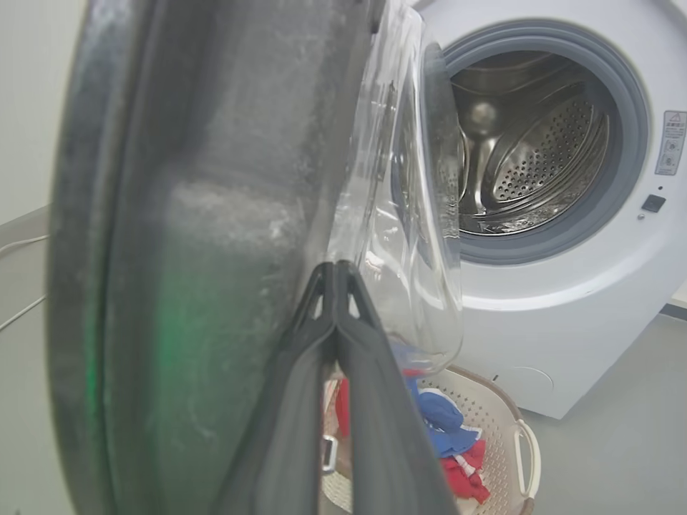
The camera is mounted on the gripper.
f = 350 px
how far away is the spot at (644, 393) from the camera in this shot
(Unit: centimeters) 82.6 centimeters
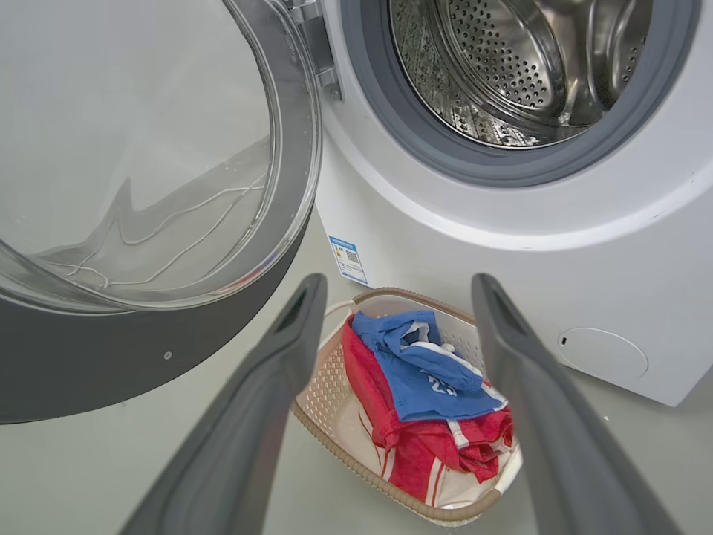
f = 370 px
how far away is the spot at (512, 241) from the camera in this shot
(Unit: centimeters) 45.8 centimeters
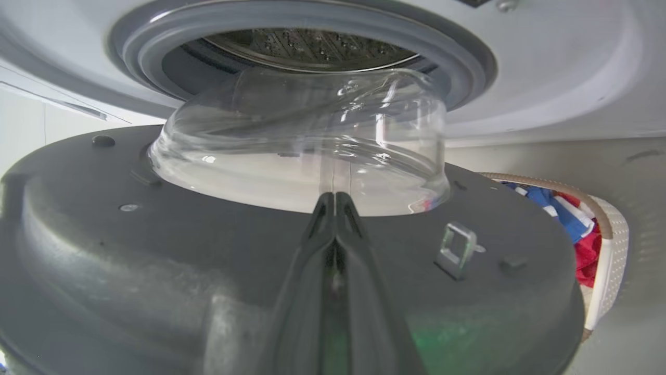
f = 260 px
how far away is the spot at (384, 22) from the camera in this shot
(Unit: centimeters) 13.7 centimeters
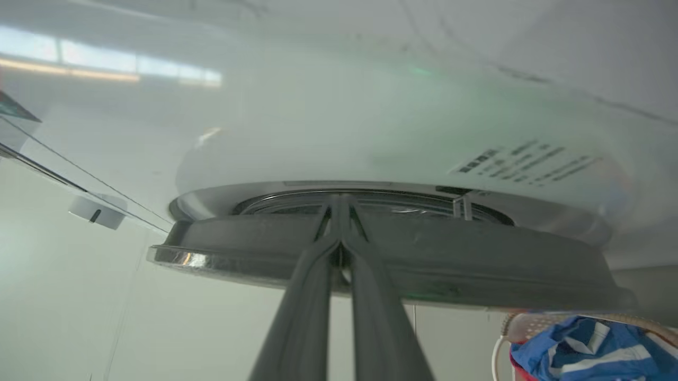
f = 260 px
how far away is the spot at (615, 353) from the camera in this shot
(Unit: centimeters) 34.3 centimeters
